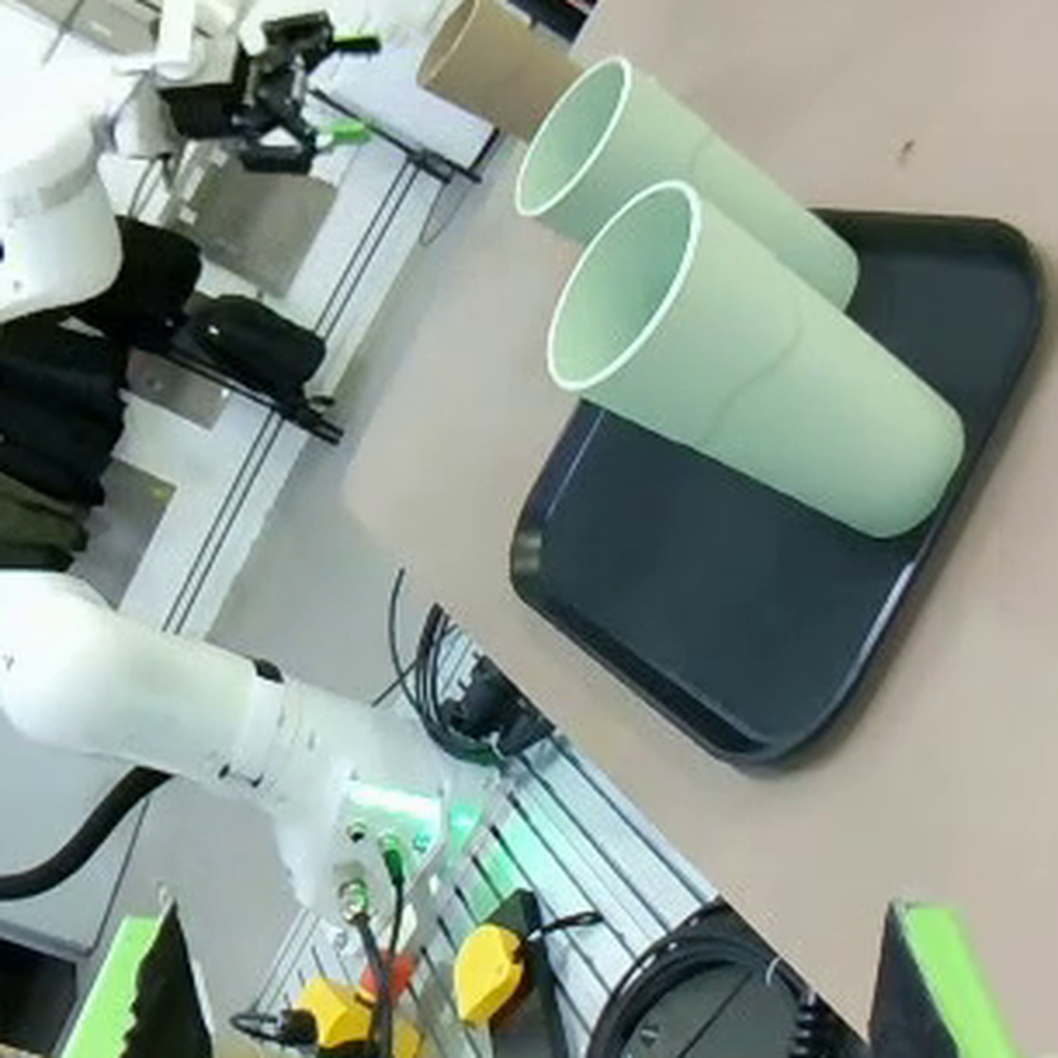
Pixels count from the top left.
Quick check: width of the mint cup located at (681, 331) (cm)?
7.2 centimetres

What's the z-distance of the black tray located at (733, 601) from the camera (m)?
0.587 metres

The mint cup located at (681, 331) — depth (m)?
0.418 metres

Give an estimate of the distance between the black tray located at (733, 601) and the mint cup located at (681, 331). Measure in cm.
19.9 centimetres

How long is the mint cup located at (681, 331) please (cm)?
17.2 centimetres

